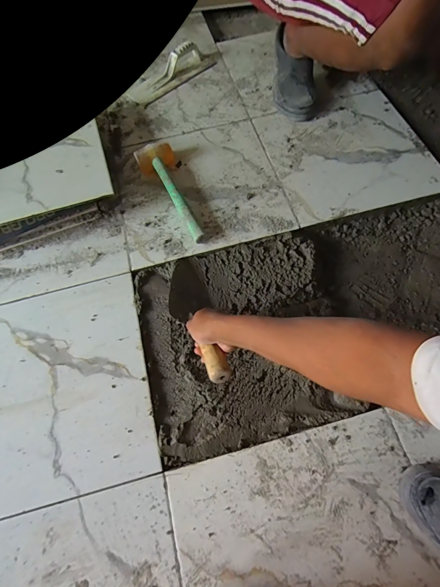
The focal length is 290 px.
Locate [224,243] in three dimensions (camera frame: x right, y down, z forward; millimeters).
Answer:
(11, -115, 681)

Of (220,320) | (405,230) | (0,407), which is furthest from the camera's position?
(405,230)

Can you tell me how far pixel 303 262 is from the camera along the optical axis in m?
0.651

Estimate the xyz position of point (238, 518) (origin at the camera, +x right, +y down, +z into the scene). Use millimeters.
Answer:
(29, 357, 468)

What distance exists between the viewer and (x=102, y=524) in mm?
472

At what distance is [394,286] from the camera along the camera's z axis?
0.656 meters

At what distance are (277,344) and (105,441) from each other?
1.219ft

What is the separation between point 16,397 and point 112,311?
23.3 centimetres

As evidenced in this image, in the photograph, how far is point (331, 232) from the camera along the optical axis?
71.2cm

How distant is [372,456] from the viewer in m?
0.494

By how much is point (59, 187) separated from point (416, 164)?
2.813 feet

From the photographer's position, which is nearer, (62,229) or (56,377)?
(56,377)

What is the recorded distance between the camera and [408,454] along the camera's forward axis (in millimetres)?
493

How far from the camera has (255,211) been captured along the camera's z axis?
0.710 metres

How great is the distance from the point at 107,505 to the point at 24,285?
48.1 centimetres

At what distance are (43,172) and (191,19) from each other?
2.954ft

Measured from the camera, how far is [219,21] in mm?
1154

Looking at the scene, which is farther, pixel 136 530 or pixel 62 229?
pixel 62 229

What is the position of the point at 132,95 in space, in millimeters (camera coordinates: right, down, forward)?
(-274, -621, 923)

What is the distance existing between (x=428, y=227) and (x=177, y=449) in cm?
74.4

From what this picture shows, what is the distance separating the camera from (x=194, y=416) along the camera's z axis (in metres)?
0.537

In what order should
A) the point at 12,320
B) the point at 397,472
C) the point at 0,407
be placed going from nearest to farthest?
the point at 397,472 < the point at 0,407 < the point at 12,320

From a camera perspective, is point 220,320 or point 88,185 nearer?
point 220,320
